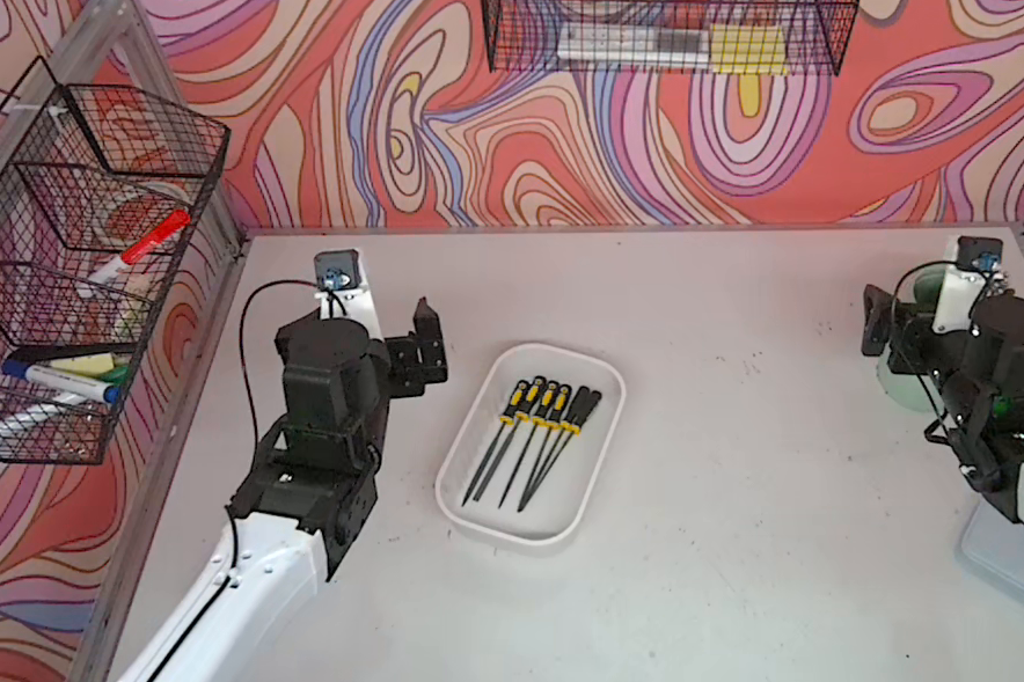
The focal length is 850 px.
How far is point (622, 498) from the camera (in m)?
0.970
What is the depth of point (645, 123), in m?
1.141
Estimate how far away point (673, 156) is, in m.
1.179
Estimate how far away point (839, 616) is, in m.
0.888
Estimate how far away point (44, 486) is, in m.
0.864
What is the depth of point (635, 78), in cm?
108.8
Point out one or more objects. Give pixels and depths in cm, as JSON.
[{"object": "yellow box in basket", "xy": [768, 45], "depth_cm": 93.1}, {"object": "clear tube in basket", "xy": [688, 45], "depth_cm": 83.2}]
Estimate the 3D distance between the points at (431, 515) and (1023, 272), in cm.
87.2
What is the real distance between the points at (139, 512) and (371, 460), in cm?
52.6
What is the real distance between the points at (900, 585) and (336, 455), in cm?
61.5
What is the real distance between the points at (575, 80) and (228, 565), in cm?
75.3
